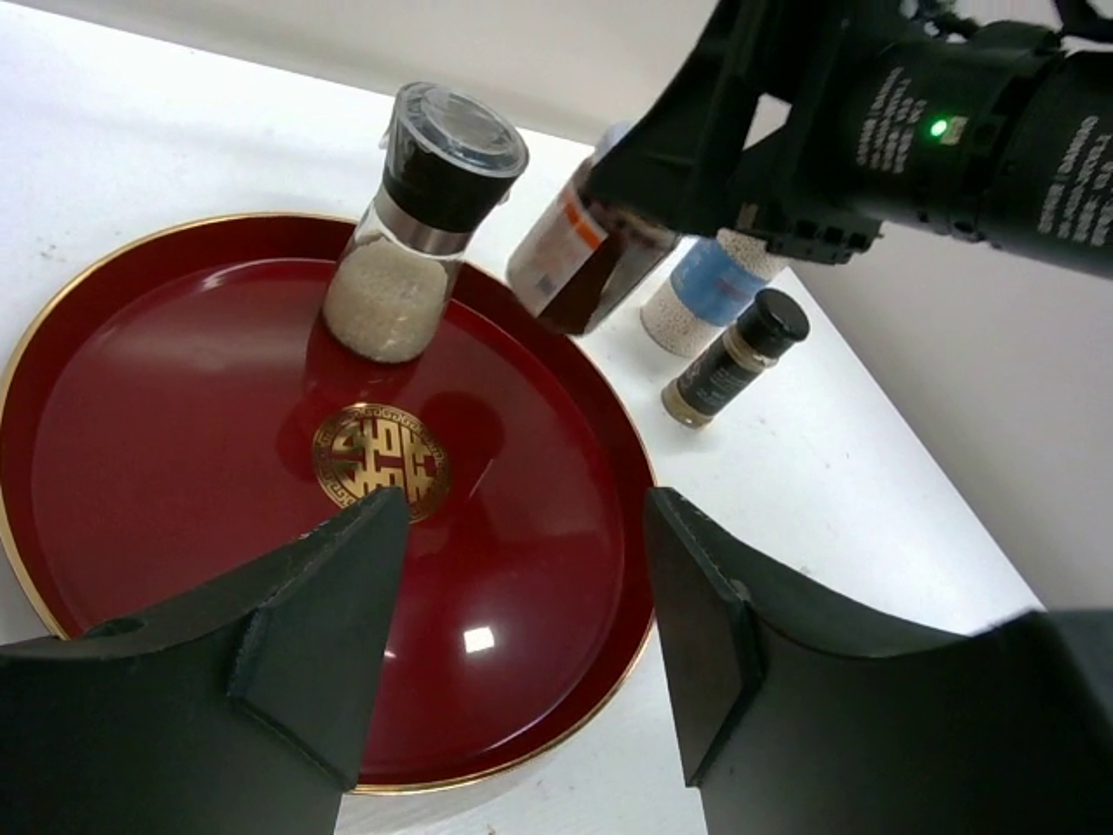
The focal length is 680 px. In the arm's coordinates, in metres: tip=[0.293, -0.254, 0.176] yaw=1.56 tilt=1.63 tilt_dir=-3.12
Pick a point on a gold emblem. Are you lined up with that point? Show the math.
Gold emblem: pixel (373, 444)
Going straight down, the gripper lands at: (327, 727)
Gap right in the image ≈ -0.007 m, ignoring height (the point only appears right of the landing spot because of the viewpoint)
Gap up in the image ≈ 0.133 m
Image right, in the arm's axes = (cos(yaw), sin(yaw)) = (cos(1.56), sin(1.56)) = (0.011, 1.000)
Image up, in the arm's axes = (-sin(yaw), cos(yaw)) = (-1.000, 0.011)
Move = gap right × image right + gap up × image up = -0.007 × (0.011, 1.000) + 0.133 × (-1.000, 0.011) = (-0.133, -0.006) m
New position = tip + move = (0.293, -0.254) + (-0.133, -0.006) = (0.160, -0.260) m
Length of the move = √((-0.133)² + (-0.006)²) = 0.133 m
Lined up (within 0.02 m)? 0.133 ≥ 0.02, so no
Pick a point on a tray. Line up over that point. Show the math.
Tray: pixel (186, 421)
Going straight down, the gripper lands at: (327, 727)
Gap right in the image ≈ -0.088 m
Gap up in the image ≈ 0.114 m
Image right, in the arm's axes = (cos(yaw), sin(yaw)) = (cos(1.56), sin(1.56)) = (0.011, 1.000)
Image up, in the arm's axes = (-sin(yaw), cos(yaw)) = (-1.000, 0.011)
Move = gap right × image right + gap up × image up = -0.088 × (0.011, 1.000) + 0.114 × (-1.000, 0.011) = (-0.115, -0.087) m
New position = tip + move = (0.293, -0.254) + (-0.115, -0.087) = (0.178, -0.341) m
Length of the move = √((-0.115)² + (-0.087)²) = 0.144 m
Already lined up (within 0.02 m)? 0.144 ≥ 0.02, so no
